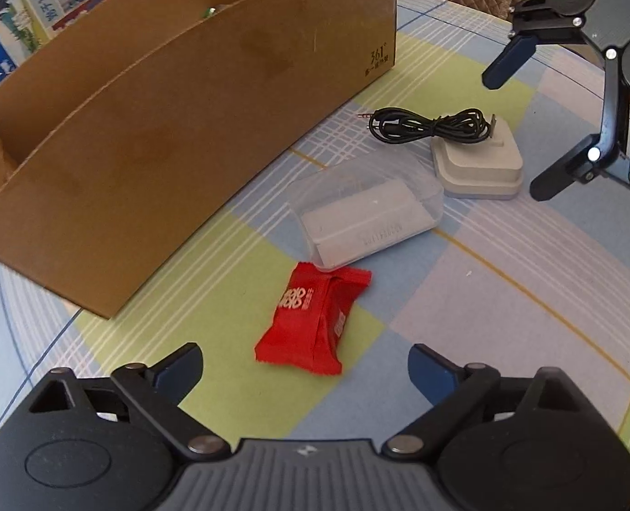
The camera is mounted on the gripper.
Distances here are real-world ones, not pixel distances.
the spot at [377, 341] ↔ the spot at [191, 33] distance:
0.184 m
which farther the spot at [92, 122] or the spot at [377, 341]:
the spot at [377, 341]
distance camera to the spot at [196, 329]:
0.194 m
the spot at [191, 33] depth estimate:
0.127 m
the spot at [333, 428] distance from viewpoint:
0.160 m
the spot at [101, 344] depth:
0.194 m
